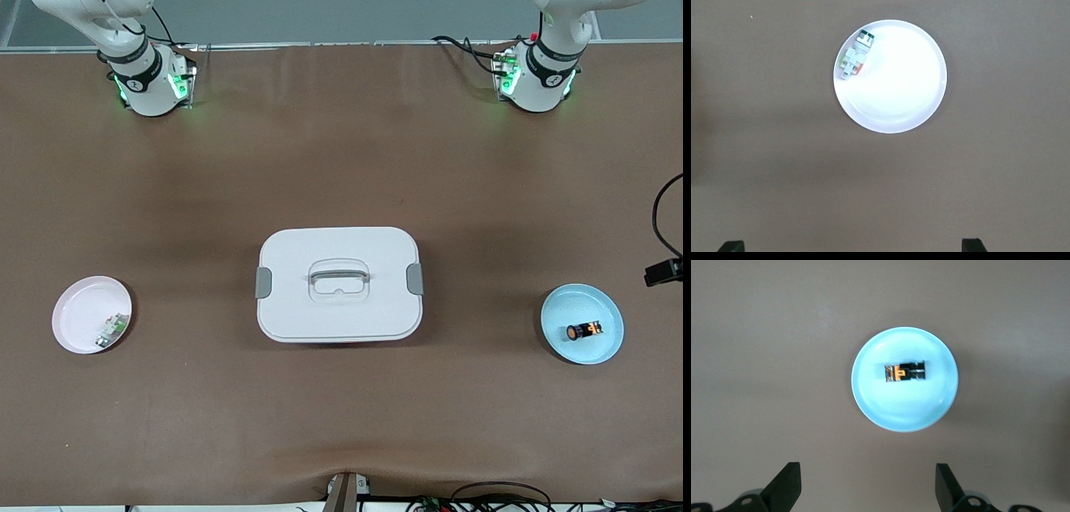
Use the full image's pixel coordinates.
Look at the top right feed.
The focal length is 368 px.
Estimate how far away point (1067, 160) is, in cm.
62.1
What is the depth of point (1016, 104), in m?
0.613
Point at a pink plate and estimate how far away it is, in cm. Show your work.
Pixel: (905, 107)
Edges: (849, 117), (930, 36)
Apparent size = √((930 − 849)² + (117 − 36)²) = 115 px
Physical size ≈ 18.7 cm
Depth = focal length × physical size ÷ apparent size = 368 × 18.7 ÷ 115 = 59.8 cm
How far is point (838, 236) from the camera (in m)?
0.657
